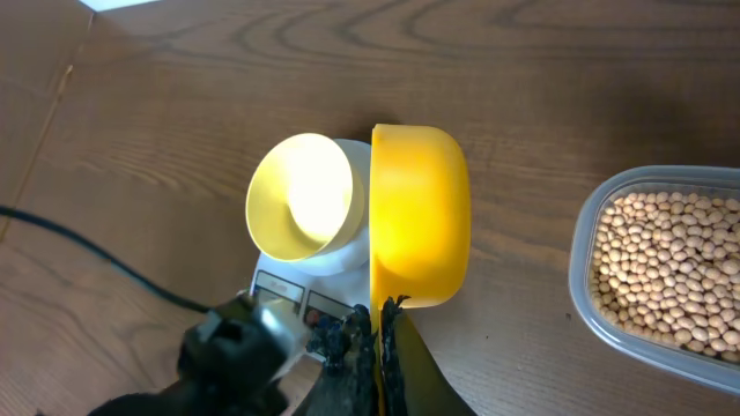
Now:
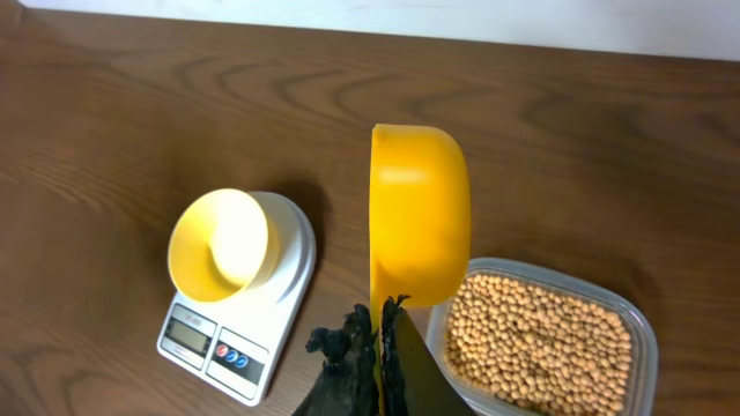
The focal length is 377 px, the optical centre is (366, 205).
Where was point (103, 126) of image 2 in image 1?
[172, 106]
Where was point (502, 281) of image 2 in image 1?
[669, 198]
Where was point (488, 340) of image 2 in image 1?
[660, 275]
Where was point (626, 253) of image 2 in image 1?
out of view
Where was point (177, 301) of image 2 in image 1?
[260, 267]
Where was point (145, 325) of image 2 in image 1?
[231, 297]
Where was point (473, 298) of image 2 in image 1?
[626, 225]
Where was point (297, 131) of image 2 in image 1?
[368, 72]
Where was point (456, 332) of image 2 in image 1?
[606, 270]
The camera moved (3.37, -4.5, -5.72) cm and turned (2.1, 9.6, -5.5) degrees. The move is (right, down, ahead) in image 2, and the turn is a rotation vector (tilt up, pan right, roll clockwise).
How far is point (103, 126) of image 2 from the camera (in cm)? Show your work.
Same point in image 1: (172, 106)
Lens distortion: small
Corrected for the turn = (172, 106) rotated by (-2.1, -9.6, 5.5) degrees = (98, 88)
Disparity in y = 88 - 126 = -38 px
Pixels from centre = 88 - 205 = -117 px
Depth = (focal length * move down - pixels from centre * move ahead) / disparity = (377 * (-4.5) - (-117) * (-5.72)) / (-38) = (-1696.5 - 669.24) / (-38) = -2365.74 / (-38) = 62.3 cm
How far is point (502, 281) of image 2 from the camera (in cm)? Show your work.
Same point in image 1: (669, 198)
Lens distortion: small
Corrected for the turn = (669, 198) rotated by (-2.1, -9.6, 5.5) degrees = (576, 235)
Disparity in x = 576 - 502 = 74 px
Pixels from centre = 576 - 366 = 210 px
Depth = (focal length * move right - pixels from centre * move ahead) / disparity = (377 * 3.37 - 210 * (-5.72)) / 74 = (1270.49 - (-1201.2)) / 74 = 2471.69 / 74 = 33.4 cm
